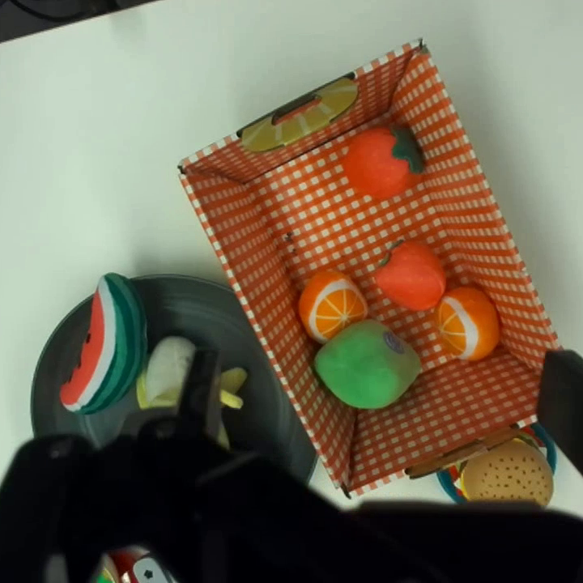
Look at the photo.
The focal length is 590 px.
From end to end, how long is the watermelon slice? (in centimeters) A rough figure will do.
Approximately 11 cm.

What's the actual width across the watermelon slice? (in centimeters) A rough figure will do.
My estimate is 5 cm.

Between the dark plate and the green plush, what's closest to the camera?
The green plush is the nearer one.

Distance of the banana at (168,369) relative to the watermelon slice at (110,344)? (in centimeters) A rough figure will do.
Estimated: 5 cm.

